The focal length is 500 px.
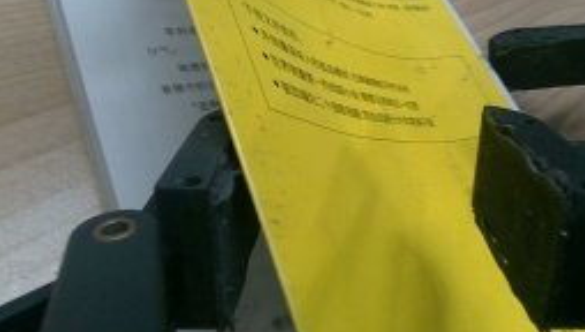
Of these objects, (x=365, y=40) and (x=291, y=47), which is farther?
(x=365, y=40)

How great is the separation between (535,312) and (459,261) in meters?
0.04

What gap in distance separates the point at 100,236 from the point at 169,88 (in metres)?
0.07

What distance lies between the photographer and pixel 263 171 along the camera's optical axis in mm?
89

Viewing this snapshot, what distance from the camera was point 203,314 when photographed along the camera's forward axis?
0.08 meters

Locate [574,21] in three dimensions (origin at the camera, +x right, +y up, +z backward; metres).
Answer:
(0.155, 0.079, -0.259)

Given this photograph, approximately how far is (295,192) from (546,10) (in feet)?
0.75

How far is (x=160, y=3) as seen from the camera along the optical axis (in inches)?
6.12

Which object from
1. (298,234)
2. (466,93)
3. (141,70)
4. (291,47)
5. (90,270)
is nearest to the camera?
(90,270)

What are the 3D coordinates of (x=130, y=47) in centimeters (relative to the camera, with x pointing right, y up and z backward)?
(-4.6, 3.4, -14.4)

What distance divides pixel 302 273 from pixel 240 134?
2.6 centimetres

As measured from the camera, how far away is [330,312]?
0.277 ft

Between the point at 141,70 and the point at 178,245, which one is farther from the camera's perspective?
the point at 141,70

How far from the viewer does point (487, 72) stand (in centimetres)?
18.5

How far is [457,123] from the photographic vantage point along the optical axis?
0.534ft

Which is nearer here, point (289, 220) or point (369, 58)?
point (289, 220)

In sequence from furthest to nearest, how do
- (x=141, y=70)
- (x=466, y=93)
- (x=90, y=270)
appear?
(x=466, y=93) → (x=141, y=70) → (x=90, y=270)

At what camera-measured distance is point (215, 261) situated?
0.08m

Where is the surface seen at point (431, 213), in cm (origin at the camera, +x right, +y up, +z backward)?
(3.6, -1.2, -12.7)

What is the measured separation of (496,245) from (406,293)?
20 mm

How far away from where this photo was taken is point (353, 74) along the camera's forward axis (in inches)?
5.68

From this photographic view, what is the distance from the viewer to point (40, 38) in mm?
145
